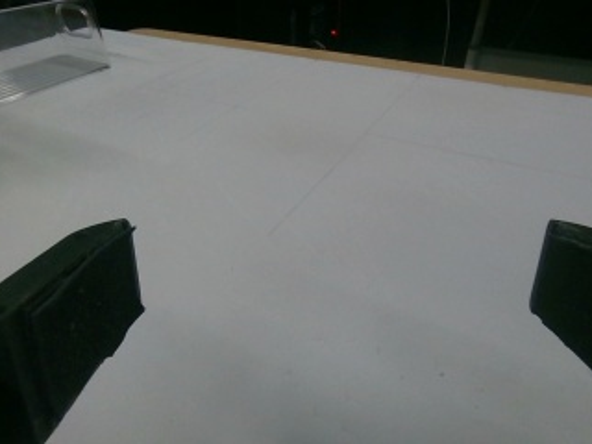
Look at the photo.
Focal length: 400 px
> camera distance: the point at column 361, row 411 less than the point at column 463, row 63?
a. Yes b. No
a
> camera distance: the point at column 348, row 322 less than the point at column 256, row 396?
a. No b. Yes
a
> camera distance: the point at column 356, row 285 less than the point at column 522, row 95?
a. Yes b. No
a
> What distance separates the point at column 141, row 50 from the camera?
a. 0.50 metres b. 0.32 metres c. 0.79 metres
a
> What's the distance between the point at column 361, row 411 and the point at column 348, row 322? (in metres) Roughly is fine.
0.04 metres
